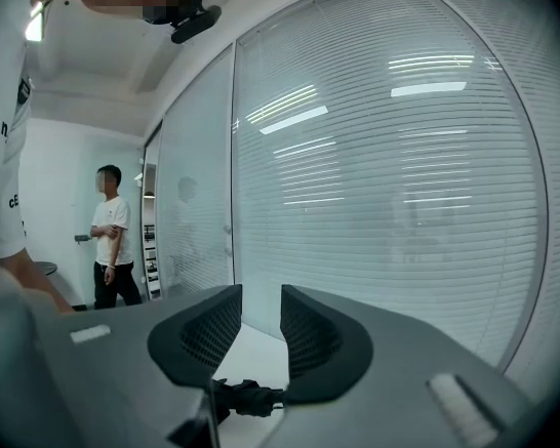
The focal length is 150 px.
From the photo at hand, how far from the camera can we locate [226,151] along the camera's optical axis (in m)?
0.686

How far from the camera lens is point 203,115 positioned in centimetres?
80.4

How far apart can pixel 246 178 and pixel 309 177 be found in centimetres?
27.9

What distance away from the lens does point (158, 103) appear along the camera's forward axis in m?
1.451

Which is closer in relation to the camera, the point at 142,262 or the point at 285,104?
the point at 285,104

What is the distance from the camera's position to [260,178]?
0.596m

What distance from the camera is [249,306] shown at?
0.649 m

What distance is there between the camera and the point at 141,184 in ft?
5.973

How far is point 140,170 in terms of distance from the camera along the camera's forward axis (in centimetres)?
178.7

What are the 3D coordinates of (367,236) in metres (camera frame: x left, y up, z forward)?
(-0.248, -0.037, 0.413)

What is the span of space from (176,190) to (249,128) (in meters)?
0.767

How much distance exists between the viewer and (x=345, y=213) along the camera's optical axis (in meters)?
0.443

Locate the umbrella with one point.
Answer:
(246, 399)

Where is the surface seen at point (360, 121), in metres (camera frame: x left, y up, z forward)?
(-0.253, 0.308, 0.395)

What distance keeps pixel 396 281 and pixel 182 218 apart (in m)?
1.181

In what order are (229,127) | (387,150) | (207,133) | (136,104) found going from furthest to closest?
1. (136,104)
2. (207,133)
3. (229,127)
4. (387,150)

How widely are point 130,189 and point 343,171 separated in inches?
109.91

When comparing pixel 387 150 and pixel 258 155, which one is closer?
pixel 387 150
